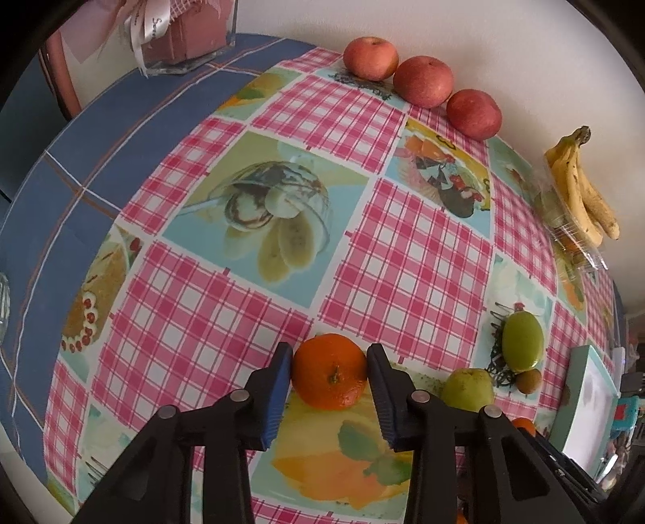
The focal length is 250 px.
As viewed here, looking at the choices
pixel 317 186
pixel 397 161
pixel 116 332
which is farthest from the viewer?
pixel 397 161

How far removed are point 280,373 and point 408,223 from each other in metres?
0.145

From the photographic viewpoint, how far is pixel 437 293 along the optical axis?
0.168m

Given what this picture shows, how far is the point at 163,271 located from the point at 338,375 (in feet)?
0.409

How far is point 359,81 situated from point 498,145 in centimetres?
22.7

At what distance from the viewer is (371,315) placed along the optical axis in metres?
0.155

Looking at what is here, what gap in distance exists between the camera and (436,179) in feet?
0.649

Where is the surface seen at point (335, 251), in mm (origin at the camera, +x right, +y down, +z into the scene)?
(6, -21, 162)

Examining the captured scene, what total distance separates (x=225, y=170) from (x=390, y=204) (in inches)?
5.10

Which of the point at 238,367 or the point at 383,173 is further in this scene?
the point at 383,173

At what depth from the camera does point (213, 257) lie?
0.475 feet

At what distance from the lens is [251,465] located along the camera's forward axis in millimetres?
114

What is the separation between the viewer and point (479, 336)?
167 millimetres

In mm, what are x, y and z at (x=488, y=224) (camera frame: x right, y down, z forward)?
(157, -57, 198)

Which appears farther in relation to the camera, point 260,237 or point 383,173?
point 383,173

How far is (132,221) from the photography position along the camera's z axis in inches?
5.44

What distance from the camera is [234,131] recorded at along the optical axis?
17.5 centimetres
